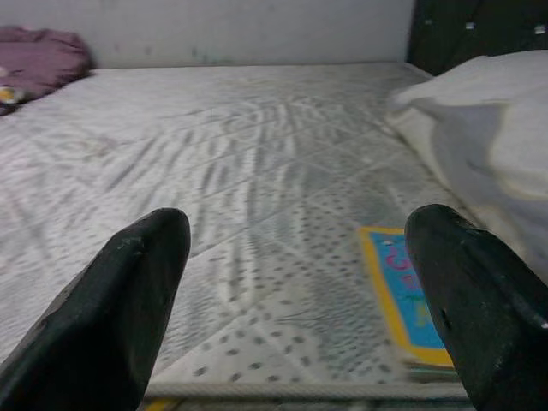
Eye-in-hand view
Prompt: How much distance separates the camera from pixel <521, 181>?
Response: It's roughly 35 cm from the lens.

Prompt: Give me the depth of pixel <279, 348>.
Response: Close to 29 cm.

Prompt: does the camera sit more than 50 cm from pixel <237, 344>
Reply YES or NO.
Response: NO

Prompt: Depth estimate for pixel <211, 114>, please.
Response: Around 85 cm.

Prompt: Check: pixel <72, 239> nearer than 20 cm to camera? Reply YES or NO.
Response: NO

